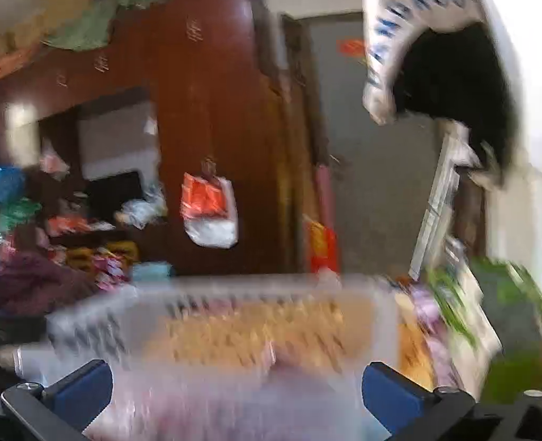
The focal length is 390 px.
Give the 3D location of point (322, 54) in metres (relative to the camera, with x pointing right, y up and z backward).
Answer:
(0.361, 1.145, -2.541)

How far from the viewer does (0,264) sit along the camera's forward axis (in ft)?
4.221

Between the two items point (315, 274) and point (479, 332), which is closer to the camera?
point (479, 332)

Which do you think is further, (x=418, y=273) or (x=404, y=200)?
(x=404, y=200)

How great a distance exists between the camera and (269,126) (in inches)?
94.64

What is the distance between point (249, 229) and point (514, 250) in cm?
164.3

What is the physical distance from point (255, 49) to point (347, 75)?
632 mm

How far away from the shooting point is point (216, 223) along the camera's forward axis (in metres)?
2.470

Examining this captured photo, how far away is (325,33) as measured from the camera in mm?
2520

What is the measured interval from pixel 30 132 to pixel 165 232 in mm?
1567

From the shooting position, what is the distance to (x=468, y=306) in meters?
0.698

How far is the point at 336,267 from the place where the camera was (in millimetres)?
2584

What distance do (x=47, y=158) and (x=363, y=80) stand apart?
248.8 centimetres

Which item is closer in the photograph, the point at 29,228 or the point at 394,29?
the point at 394,29

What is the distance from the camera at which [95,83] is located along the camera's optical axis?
2.625m

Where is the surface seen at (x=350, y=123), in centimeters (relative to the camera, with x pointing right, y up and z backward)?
(53.1, 65.2, -255.1)

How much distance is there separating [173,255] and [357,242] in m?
1.243

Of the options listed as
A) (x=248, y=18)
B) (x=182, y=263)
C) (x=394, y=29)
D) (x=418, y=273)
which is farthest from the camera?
(x=182, y=263)

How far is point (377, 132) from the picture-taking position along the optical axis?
2.519m

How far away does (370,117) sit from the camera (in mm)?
2515

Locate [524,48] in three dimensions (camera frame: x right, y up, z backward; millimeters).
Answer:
(690, 487, -838)

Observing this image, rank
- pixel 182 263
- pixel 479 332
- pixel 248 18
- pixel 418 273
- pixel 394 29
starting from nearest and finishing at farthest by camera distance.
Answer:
pixel 479 332
pixel 394 29
pixel 418 273
pixel 248 18
pixel 182 263

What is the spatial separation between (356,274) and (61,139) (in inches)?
103.46
